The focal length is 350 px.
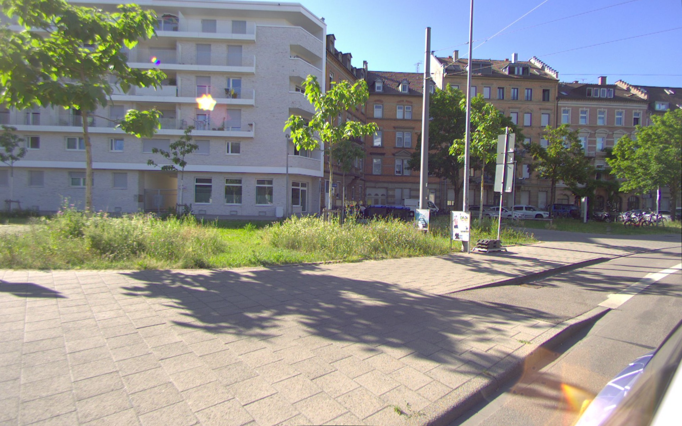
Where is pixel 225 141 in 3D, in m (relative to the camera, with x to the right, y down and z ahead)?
(-9.97, -5.83, 31.53)

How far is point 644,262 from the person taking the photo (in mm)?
10520

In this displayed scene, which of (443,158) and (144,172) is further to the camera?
(144,172)

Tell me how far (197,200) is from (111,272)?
1085 inches

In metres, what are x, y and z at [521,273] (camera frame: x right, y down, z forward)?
(4.22, 1.41, 8.04)

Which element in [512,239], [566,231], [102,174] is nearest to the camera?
[512,239]

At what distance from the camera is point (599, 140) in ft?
160

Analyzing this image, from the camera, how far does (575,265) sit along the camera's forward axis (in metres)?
9.74

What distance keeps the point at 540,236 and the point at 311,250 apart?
1345cm

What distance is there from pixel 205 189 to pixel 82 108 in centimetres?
2570

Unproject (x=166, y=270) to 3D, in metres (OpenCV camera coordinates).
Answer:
(-3.10, 1.08, 6.43)

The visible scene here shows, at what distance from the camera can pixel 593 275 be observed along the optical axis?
27.8 ft

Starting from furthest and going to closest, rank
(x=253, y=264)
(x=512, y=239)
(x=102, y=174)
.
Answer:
(x=102, y=174) → (x=512, y=239) → (x=253, y=264)

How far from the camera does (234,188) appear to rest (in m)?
36.4

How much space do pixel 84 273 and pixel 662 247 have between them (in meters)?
20.2

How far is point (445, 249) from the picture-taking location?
10.6 m

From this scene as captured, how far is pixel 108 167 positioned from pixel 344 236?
29.5 m

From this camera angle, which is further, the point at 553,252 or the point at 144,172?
the point at 144,172

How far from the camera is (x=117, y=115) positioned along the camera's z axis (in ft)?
28.9

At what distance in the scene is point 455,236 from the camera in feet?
37.1

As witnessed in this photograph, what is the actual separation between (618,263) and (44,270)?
46.2 ft

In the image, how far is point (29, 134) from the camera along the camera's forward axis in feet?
102

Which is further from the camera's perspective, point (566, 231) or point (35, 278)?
point (566, 231)
